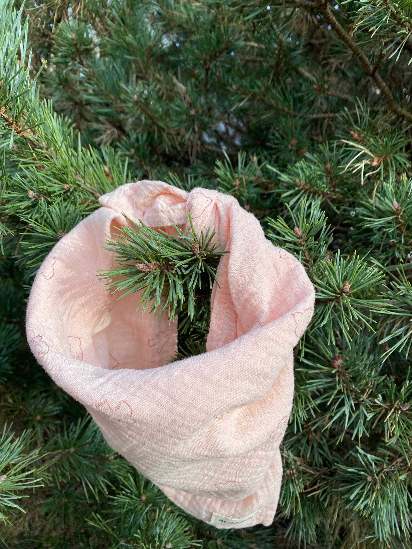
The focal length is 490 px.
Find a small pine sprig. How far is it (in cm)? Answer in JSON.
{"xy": [163, 267], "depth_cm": 33.2}
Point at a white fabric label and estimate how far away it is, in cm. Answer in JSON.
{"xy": [231, 520], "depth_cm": 38.9}
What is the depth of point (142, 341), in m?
0.41
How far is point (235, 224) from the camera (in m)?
0.33
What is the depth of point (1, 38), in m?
0.32
